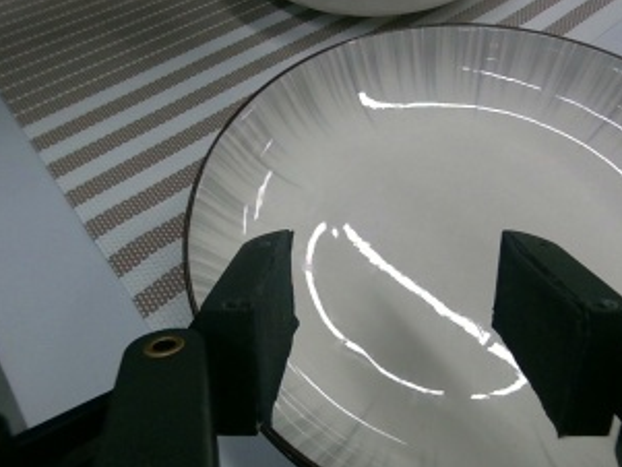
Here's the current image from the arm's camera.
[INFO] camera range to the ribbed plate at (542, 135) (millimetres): 173
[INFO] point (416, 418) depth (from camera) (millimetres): 124
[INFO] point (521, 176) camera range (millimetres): 166
